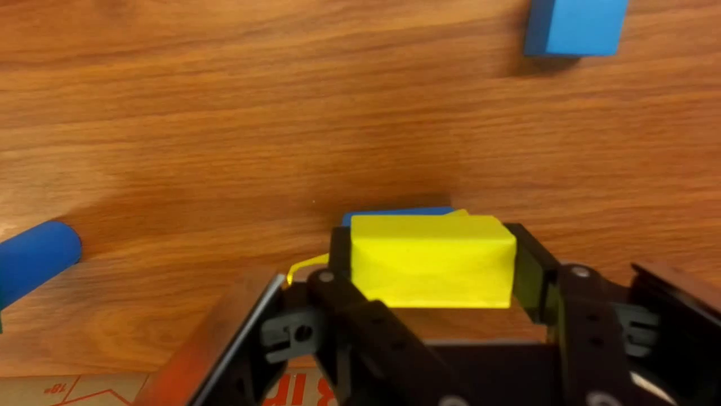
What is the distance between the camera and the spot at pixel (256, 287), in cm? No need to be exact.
approx. 11 cm
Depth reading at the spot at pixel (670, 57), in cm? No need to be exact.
approx. 20 cm
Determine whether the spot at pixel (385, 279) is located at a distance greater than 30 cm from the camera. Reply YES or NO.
NO
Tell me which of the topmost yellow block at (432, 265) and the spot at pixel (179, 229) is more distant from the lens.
the spot at pixel (179, 229)
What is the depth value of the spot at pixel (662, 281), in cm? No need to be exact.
approx. 11 cm
